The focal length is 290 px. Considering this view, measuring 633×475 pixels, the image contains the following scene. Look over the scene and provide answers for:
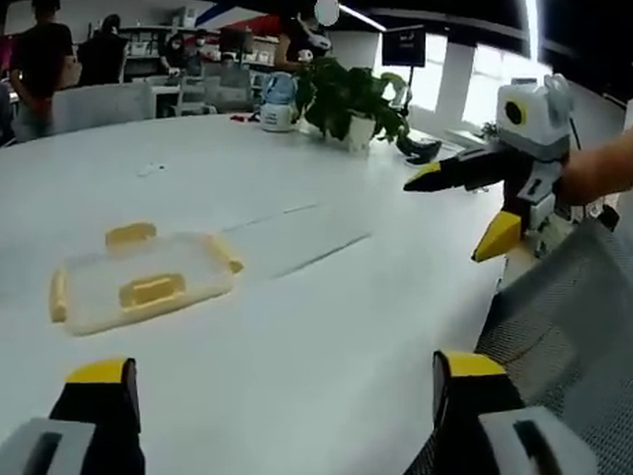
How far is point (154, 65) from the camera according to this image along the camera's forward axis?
3.42 m

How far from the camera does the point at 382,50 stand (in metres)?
2.16

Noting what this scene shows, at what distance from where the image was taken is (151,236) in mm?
288

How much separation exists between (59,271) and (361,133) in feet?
2.55

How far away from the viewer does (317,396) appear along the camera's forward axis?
0.637 feet

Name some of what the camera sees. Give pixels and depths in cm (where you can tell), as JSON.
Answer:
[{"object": "potted plant", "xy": [348, 109], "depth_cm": 77.3}, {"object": "white bench", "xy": [253, 321], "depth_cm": 24.5}, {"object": "clear plastic food container", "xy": [142, 282]}]

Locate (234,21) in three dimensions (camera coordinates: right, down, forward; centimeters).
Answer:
(-142.4, -401.8, 413.8)

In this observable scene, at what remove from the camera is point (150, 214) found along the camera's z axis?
357mm

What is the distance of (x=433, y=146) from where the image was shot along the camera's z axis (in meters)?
0.95

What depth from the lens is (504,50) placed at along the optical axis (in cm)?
381.3

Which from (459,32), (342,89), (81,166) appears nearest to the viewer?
(81,166)

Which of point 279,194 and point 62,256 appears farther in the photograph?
point 279,194

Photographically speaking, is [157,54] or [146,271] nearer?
[146,271]

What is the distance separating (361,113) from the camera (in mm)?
794

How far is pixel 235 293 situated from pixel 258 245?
0.296ft

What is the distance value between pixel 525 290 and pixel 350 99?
25.75 inches

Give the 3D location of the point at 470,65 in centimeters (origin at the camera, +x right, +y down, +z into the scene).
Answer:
(314.6, -329.8, 439.5)

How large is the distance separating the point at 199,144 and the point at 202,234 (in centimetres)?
46.3
